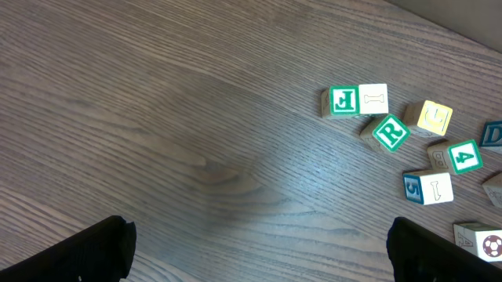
The approach-axis offset between the TCP and the white block at (427,183) is 140 mm.
Measured sideways from the fingers, the position of the yellow cube is 181 mm right.
The depth of the yellow cube is 258 mm.
The lateral correction needed for the white block at (427,183) is to the right.
